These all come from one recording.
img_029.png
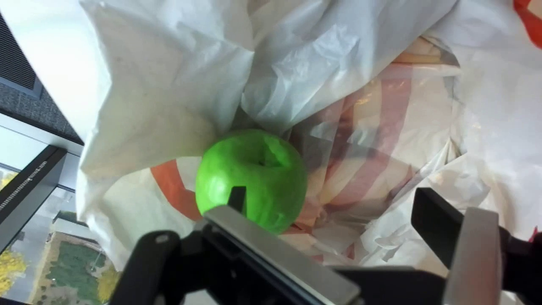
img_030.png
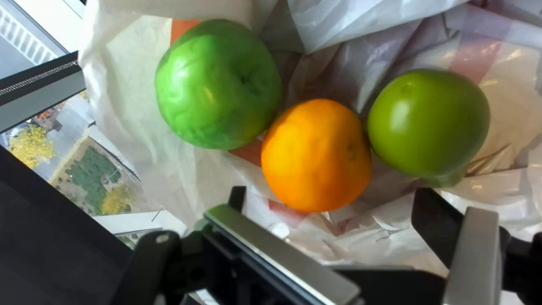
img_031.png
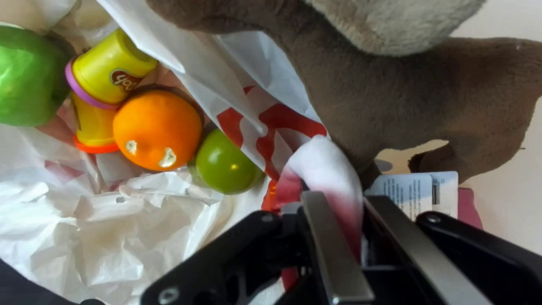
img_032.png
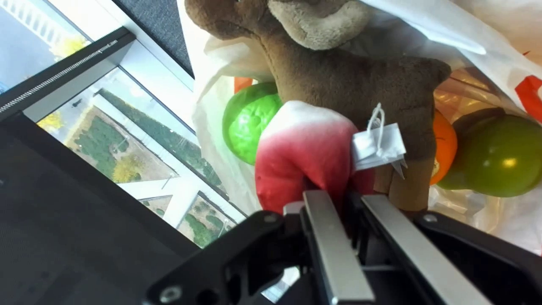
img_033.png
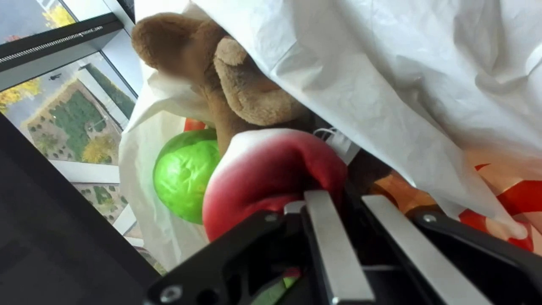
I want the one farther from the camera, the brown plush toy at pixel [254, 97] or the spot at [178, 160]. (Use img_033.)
the spot at [178, 160]
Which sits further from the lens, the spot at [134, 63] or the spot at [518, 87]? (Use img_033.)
the spot at [134, 63]
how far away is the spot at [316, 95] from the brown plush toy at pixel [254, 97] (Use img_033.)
0.034 m
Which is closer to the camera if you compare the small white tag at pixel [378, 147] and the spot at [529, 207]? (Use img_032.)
the small white tag at pixel [378, 147]
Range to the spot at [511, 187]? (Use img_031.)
0.316 m
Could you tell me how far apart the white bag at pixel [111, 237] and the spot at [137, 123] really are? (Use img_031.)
0.116 m
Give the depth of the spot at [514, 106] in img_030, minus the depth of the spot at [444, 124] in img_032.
-0.047 m
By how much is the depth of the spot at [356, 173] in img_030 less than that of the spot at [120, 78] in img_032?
1.131 m
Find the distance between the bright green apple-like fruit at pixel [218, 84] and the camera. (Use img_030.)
0.152 m
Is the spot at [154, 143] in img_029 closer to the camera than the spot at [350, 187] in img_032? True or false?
false
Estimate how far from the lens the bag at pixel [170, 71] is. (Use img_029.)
0.166 m
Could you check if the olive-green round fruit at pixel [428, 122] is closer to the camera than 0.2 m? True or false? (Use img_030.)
true
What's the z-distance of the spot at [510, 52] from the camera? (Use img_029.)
0.179 m
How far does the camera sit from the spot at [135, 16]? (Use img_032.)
1.118 m
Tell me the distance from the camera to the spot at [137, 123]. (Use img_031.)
0.251 m
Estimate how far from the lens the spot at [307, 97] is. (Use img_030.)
0.222 m
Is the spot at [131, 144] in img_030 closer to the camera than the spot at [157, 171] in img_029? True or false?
true
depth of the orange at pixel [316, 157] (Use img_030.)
0.164 m
